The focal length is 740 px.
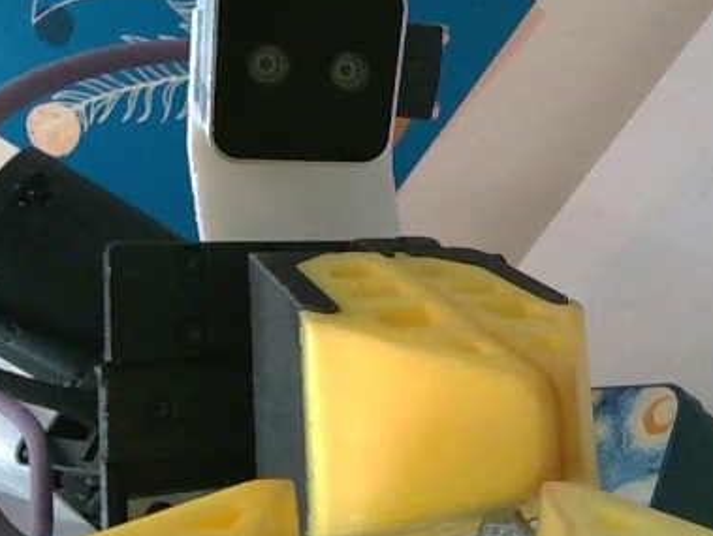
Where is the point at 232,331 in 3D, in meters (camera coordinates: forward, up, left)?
(0.158, -0.013, 0.026)

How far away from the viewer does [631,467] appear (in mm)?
340

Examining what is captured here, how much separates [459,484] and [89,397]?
19.2 cm

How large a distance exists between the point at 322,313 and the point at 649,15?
758 mm

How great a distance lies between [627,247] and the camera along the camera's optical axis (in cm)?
58.5

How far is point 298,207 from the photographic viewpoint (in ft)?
0.564

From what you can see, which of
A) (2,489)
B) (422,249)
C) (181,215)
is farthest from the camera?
(181,215)

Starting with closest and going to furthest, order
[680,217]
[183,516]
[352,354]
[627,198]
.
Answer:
1. [183,516]
2. [352,354]
3. [680,217]
4. [627,198]

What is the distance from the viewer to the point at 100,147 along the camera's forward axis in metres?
0.715

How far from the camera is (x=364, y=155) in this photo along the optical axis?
0.559 feet

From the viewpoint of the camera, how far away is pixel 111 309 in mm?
149

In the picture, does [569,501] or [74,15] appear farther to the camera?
[74,15]

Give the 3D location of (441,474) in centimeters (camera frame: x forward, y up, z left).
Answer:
(9.8, -2.7, -1.1)

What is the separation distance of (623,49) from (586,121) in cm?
8.3

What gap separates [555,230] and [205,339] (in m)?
0.597

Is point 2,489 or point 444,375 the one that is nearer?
point 444,375

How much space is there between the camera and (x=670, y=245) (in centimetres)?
53.6

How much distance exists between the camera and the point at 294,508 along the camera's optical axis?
0.297ft

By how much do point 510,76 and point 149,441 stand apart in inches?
26.34

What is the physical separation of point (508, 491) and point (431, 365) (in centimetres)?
1.9

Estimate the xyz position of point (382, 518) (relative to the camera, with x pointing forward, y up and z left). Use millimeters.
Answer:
(101, -34, -4)

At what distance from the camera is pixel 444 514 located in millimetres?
98

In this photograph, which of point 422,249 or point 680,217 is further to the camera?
point 680,217
